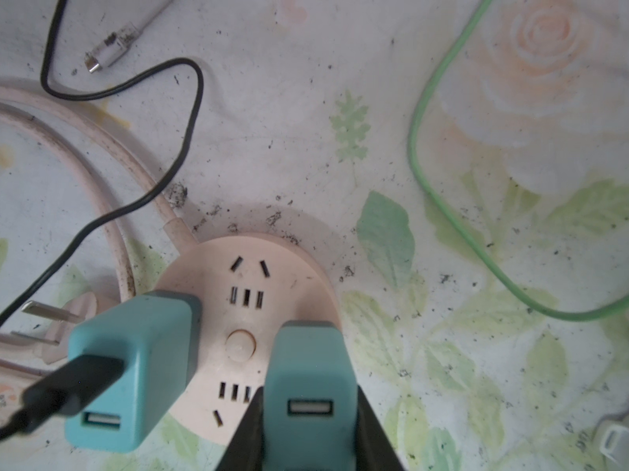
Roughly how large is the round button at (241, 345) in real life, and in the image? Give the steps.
Actual size ~ 1.4 cm
Opposite edges: (225, 345), (255, 345)
Size in pixels = 255 - 225 = 30 px
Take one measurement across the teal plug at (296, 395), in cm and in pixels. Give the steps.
Actual size ~ 2.5 cm
Opposite edges: (263, 395), (357, 396)
Size in pixels = sqrt((357 - 263)**2 + (396 - 395)**2) = 94 px
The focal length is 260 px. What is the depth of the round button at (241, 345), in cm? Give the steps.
Depth = focal length * actual size / size in pixels = 260 * 1.4 / 30 = 12.1 cm
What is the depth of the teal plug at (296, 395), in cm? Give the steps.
Depth = focal length * actual size / size in pixels = 260 * 2.5 / 94 = 6.9 cm
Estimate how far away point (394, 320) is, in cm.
15.5
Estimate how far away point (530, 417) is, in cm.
15.8
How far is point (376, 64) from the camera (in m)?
0.14
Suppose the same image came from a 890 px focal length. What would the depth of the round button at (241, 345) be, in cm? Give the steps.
Depth = focal length * actual size / size in pixels = 890 * 1.4 / 30 = 41.5 cm
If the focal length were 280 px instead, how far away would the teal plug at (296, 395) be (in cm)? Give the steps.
Depth = focal length * actual size / size in pixels = 280 * 2.5 / 94 = 7.4 cm
